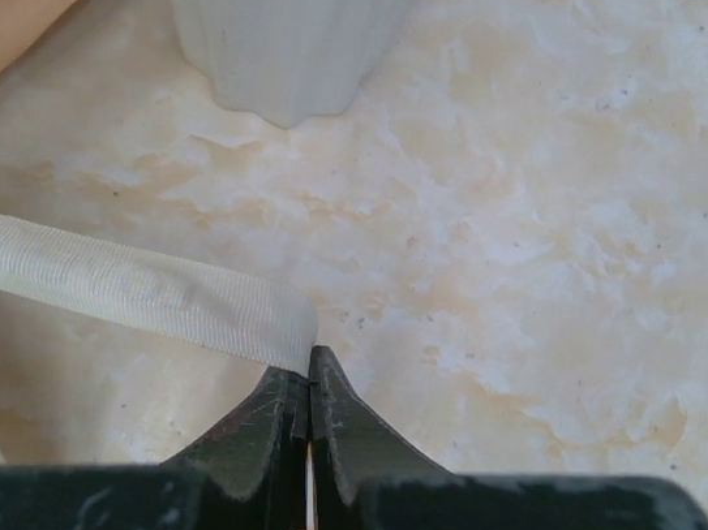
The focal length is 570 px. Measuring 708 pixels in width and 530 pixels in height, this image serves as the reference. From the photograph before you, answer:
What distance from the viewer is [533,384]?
233 mm

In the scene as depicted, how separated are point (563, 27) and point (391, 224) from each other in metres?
0.125

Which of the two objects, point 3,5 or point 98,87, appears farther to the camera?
point 98,87

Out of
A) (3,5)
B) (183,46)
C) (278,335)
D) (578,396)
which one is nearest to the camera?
(278,335)

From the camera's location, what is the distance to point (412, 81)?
244 millimetres

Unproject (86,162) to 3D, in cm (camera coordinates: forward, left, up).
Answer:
(21.2, 10.3, 4.0)

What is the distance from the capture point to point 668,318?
0.249 m

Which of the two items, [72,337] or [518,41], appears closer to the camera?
[72,337]

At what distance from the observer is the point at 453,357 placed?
228 millimetres

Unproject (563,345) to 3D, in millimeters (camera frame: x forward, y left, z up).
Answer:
(238, -87, -34)

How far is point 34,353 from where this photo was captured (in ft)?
0.649

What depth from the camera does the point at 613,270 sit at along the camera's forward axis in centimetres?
24.8

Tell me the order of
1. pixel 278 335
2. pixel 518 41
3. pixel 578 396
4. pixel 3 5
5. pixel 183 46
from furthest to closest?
pixel 518 41 > pixel 578 396 > pixel 183 46 > pixel 3 5 > pixel 278 335

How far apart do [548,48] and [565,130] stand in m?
0.039

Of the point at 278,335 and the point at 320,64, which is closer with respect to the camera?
the point at 278,335

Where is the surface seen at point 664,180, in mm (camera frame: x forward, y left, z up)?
(259, -138, 38)

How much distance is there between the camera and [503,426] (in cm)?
22.7

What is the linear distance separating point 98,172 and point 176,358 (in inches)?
3.07

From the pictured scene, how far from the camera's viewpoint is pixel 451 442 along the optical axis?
222mm

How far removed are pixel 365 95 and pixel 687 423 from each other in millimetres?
194

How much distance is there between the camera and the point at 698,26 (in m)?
0.276

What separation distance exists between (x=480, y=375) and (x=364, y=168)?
9.6 centimetres

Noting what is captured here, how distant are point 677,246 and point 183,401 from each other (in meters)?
0.220
